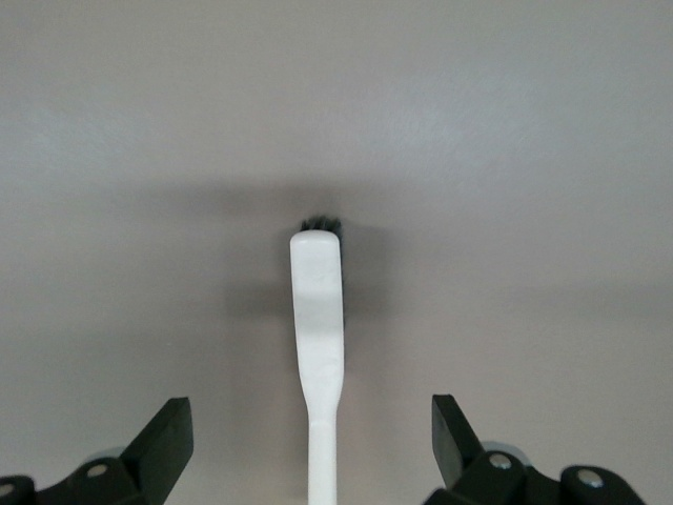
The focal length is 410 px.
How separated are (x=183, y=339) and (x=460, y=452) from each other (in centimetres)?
32.4

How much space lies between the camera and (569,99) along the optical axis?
30.9cm

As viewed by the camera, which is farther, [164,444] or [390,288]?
[390,288]

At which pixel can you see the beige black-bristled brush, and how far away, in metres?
(318, 316), 0.310 metres

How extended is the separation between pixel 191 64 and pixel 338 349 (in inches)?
10.09

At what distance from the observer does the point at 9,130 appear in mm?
351

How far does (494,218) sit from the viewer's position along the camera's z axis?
33.3 cm

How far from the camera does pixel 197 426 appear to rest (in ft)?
1.318

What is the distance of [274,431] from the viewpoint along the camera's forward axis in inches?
15.59

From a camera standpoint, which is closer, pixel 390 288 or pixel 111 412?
pixel 390 288

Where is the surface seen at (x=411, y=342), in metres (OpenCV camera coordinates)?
(0.065, 0.079, 0.363)

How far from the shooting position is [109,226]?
363 mm

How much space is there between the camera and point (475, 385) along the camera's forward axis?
14.48 inches

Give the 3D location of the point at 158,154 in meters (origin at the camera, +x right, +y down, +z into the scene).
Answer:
(-0.154, -0.085, 0.344)

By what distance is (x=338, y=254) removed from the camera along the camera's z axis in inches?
11.96

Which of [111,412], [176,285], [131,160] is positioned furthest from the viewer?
[111,412]

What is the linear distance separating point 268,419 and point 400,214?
0.766 feet

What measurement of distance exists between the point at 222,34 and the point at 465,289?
0.288m
